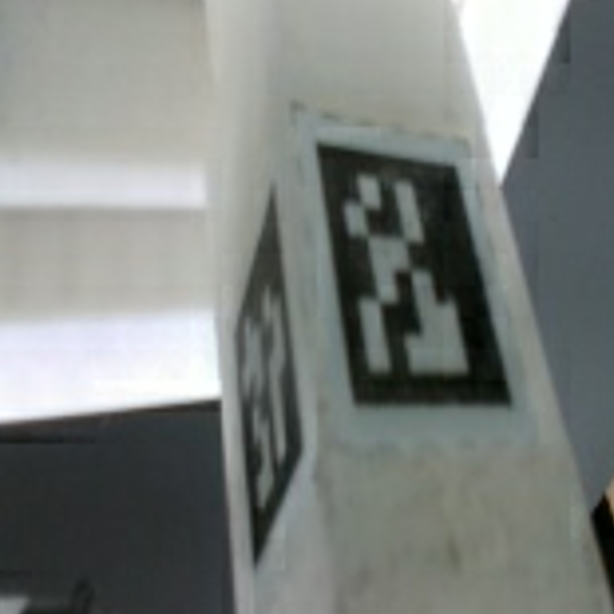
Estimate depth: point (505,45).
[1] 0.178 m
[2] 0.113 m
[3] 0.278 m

[2] 0.113 m

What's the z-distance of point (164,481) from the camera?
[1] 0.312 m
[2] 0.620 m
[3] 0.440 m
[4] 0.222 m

[4] 0.222 m

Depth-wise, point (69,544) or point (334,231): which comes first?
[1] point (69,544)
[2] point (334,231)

[2] point (334,231)

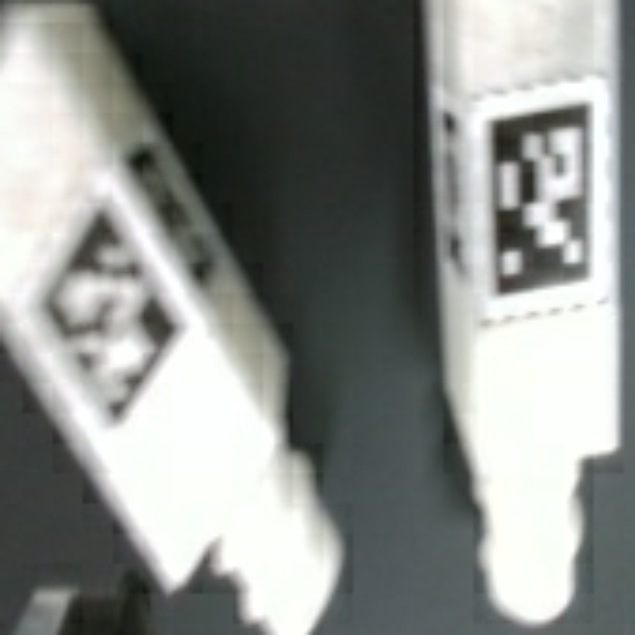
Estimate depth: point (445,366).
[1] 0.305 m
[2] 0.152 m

[2] 0.152 m

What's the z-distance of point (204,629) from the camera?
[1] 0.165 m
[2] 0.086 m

[1] 0.165 m

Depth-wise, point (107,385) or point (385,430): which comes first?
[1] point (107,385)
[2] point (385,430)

[1] point (107,385)

